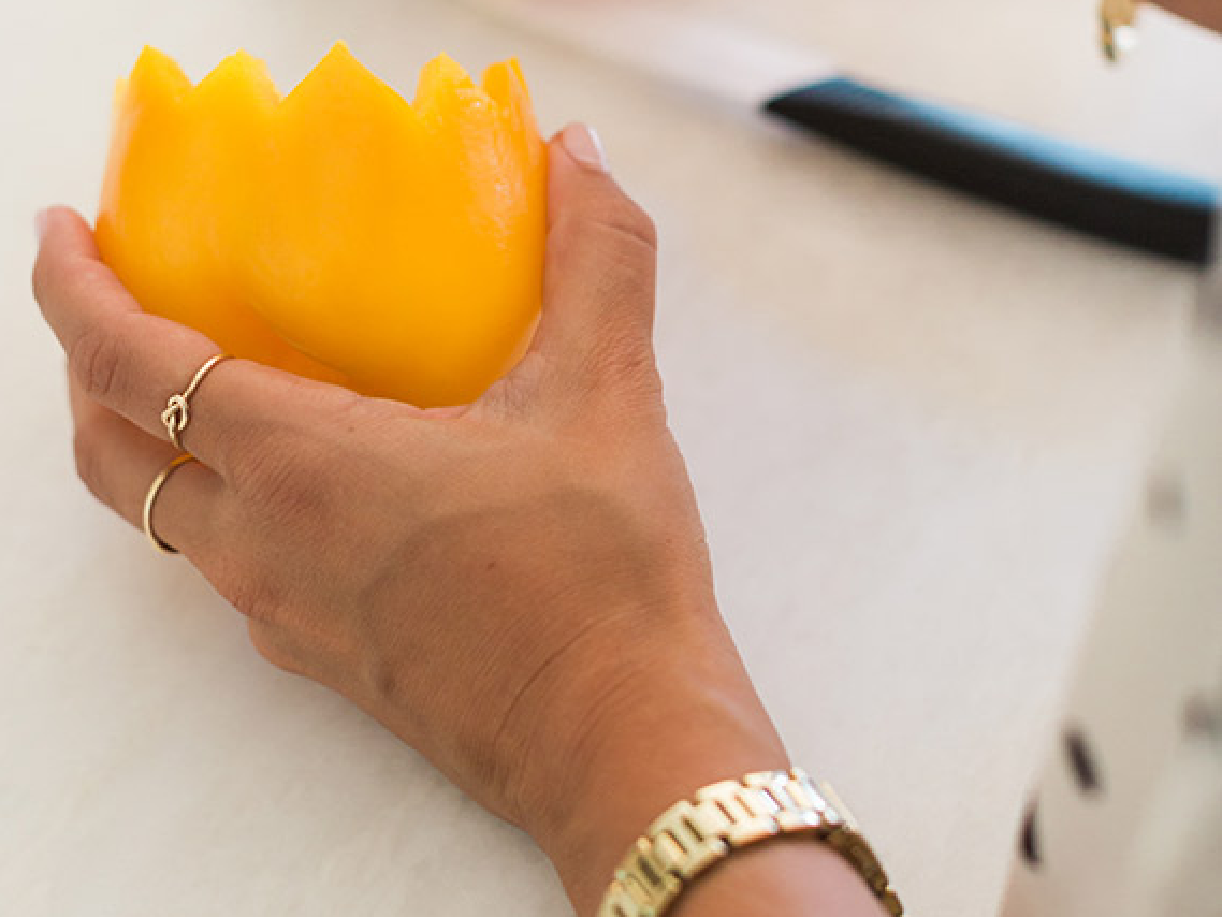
Give me the range from the camera to the gold bracelet at pixel x=673, y=877. [inches] Tell me briefly.
=> Roughly 15.9 inches from the viewpoint.
Estimate depth: the point at x=20, y=510. [inches] Tell me briefly.
=> About 20.8 inches from the camera.
what depth is the yellow bell pepper at pixel x=333, y=220 at
[inches] Tell me briefly.
=> Looks like 18.7 inches.
